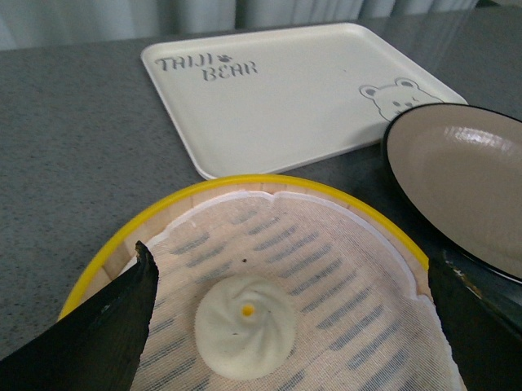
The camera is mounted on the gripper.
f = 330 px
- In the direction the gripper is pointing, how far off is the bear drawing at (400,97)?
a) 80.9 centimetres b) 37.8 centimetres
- b
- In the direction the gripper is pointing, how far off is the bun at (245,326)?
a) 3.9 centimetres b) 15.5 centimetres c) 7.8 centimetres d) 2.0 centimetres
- a
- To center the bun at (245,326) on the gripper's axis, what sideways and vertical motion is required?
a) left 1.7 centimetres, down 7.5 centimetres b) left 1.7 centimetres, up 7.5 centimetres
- a
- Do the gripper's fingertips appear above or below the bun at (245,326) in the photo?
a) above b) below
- a
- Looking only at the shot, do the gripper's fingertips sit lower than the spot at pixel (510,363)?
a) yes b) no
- b
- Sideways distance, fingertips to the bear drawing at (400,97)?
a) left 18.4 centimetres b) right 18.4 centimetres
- b
